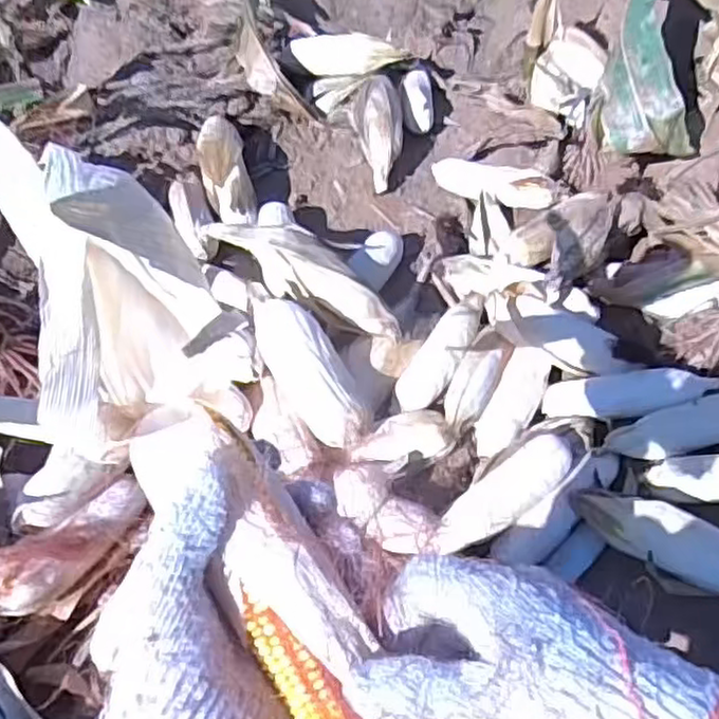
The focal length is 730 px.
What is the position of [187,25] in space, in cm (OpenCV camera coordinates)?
(-32.7, -63.5, 138.7)

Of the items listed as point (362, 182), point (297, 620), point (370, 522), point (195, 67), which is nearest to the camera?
point (297, 620)

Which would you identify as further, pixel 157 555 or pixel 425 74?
pixel 425 74

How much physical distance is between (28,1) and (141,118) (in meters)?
0.419

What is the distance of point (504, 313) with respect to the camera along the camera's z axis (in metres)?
0.865

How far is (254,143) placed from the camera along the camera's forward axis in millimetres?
1153

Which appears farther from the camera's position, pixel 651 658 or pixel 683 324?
pixel 683 324

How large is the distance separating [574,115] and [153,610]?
998 millimetres

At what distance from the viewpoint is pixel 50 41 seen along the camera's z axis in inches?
54.27

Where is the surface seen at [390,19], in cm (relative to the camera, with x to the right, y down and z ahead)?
(6.0, -65.5, 140.2)

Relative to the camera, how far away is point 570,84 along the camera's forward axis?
3.787 ft

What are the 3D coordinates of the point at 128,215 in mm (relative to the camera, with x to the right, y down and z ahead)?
(-64, -40, 201)

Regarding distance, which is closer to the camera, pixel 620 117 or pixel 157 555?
pixel 157 555

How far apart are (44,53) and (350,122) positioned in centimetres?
63.7

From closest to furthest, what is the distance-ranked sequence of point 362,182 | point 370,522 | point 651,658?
point 651,658 < point 370,522 < point 362,182

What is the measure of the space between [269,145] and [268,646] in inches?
38.65

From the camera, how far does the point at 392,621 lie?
0.313 m

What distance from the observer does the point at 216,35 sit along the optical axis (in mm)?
1355

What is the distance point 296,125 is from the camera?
1.206 metres

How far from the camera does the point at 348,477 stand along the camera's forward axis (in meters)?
0.791

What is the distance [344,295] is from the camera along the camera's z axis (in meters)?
0.888

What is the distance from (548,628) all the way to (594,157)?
3.147 feet

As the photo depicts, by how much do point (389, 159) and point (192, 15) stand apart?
59.5cm
